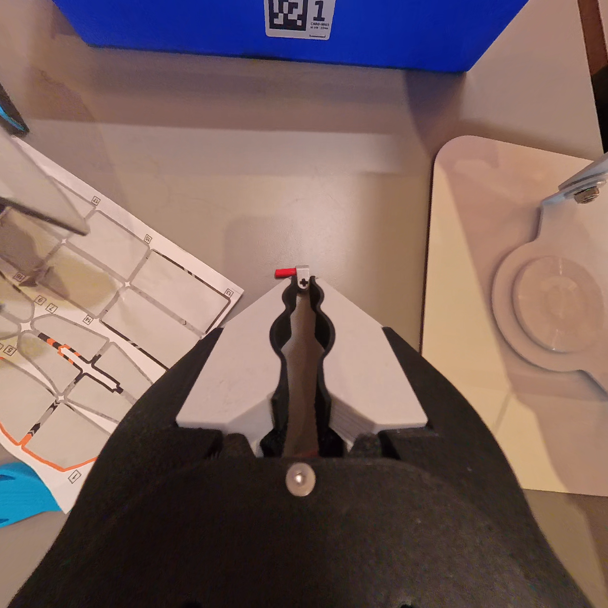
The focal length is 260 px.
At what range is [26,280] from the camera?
141 millimetres

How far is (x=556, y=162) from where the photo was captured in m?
0.18

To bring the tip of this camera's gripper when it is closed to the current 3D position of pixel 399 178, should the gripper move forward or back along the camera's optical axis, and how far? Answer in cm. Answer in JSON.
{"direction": "forward", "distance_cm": 2.2}

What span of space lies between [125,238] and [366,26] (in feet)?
0.64

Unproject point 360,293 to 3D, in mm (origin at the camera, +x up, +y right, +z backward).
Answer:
(7, 36, -161)

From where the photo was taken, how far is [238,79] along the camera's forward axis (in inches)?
6.76

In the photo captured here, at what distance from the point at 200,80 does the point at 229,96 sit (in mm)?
21

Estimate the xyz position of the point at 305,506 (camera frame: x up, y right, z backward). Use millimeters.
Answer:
(-36, 0, -46)

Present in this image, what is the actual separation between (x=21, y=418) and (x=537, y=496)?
295 mm

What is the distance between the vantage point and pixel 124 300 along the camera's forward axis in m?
0.14

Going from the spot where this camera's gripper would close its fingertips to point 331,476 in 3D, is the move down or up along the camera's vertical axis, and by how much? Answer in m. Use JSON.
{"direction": "down", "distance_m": 0.049}

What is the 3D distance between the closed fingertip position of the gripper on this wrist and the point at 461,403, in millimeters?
103

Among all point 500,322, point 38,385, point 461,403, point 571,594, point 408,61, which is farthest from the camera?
point 408,61

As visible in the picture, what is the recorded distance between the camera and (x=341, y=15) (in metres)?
0.15

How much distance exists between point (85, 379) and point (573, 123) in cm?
37.5

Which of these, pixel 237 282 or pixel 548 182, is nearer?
pixel 237 282

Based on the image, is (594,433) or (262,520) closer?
(262,520)

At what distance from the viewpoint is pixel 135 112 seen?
0.16 metres

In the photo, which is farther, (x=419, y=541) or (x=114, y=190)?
(x=114, y=190)

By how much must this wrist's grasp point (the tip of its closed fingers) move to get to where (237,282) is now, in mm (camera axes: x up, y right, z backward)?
(-2, -41, -2)

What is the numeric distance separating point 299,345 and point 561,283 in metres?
0.17

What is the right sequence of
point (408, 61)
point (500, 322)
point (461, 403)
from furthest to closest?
point (408, 61) → point (500, 322) → point (461, 403)

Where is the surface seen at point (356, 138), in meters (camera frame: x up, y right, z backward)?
(0.114, 0.036, -0.175)

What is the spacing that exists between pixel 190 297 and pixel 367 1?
196 mm

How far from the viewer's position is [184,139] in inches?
6.38

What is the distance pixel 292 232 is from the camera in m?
0.16

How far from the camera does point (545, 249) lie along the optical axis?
0.17 m
